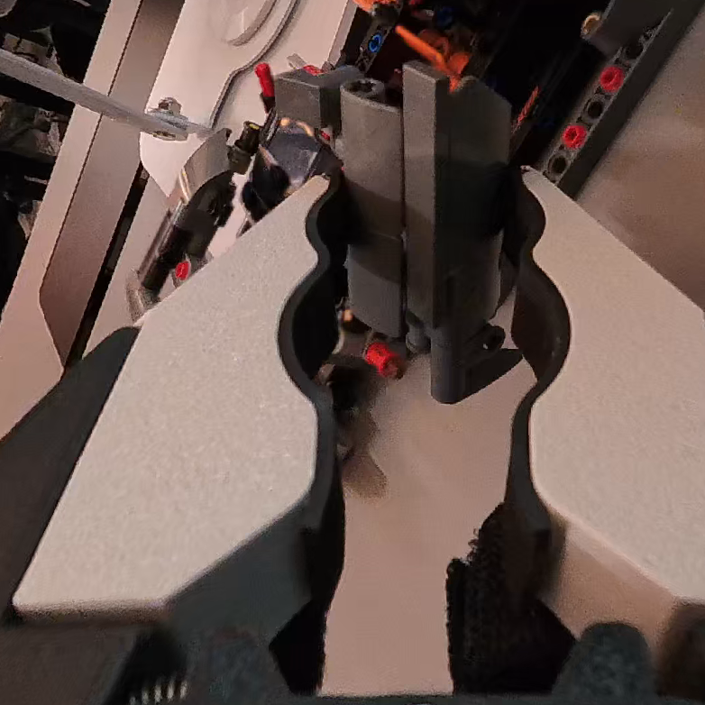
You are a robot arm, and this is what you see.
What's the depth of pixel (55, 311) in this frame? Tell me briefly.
The distance between the lens and pixel (55, 311) is 49.4 centimeters.
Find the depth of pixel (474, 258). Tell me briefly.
Pixel (474, 258) has a depth from the camera of 12.8 centimeters.
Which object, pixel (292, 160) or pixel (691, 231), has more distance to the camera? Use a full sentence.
Given pixel (292, 160) and pixel (691, 231), the farther one from the lens is pixel (292, 160).
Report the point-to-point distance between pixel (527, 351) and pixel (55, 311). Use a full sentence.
The real-world distance between pixel (527, 351) and pixel (55, 311) is approximately 44.4 centimeters.
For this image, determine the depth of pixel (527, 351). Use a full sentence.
The distance from the camera to pixel (527, 351) comes out to 10.6 centimeters.
